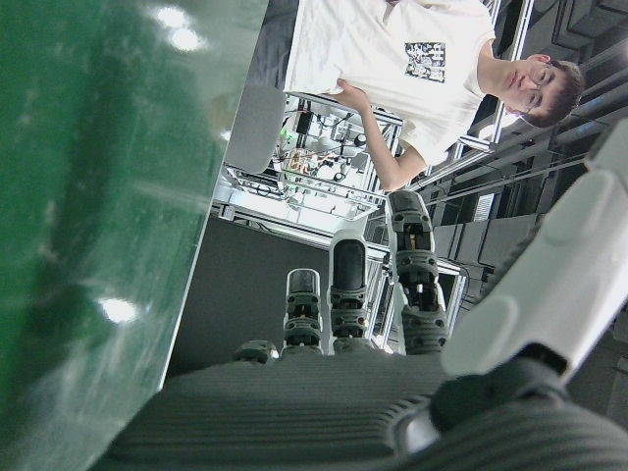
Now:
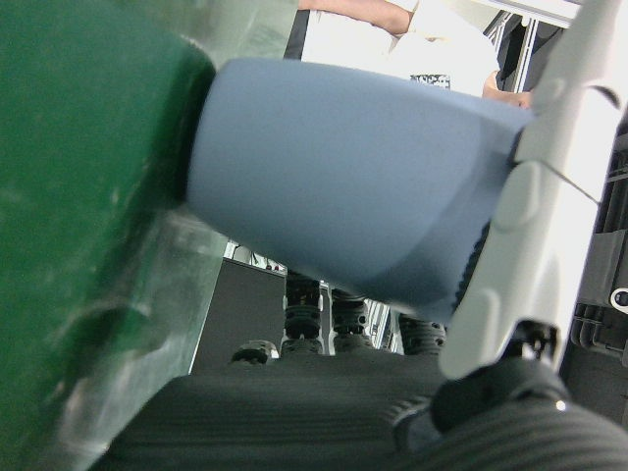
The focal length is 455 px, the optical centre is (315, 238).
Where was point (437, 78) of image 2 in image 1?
[432, 45]
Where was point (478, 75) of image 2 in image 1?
[474, 43]
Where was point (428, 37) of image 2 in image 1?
[424, 4]
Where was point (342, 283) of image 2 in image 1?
moved
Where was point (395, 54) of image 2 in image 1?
[391, 21]
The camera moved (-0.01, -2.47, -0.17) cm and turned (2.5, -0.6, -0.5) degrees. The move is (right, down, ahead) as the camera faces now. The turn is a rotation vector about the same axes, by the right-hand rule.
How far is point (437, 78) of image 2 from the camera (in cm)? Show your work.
Match in image 1: (432, 45)
Lens distortion: small
With the camera's turn undone = (432, 45) rotated by (-2.5, 0.6, 0.5) degrees = (437, 69)
Shift in y = 69 - 78 = -9 px, too small to triangulate
Depth by eye ≈ 130.3 cm
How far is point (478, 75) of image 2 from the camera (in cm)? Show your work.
Match in image 1: (474, 43)
Lens distortion: small
With the camera's turn undone = (474, 43) rotated by (-2.5, 0.6, 0.5) degrees = (478, 67)
Shift in y = 67 - 75 = -8 px, too small to triangulate
Depth by eye ≈ 131.1 cm
